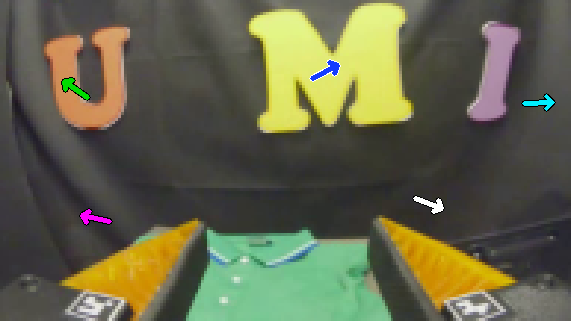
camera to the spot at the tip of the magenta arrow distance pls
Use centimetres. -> 87.8 centimetres
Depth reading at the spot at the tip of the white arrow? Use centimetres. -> 81.8 centimetres
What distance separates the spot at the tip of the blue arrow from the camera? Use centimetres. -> 69.8 centimetres
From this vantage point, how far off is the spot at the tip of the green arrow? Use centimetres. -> 75.5 centimetres
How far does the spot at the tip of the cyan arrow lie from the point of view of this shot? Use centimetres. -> 66.2 centimetres
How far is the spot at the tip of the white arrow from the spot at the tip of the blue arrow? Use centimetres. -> 52.7 centimetres
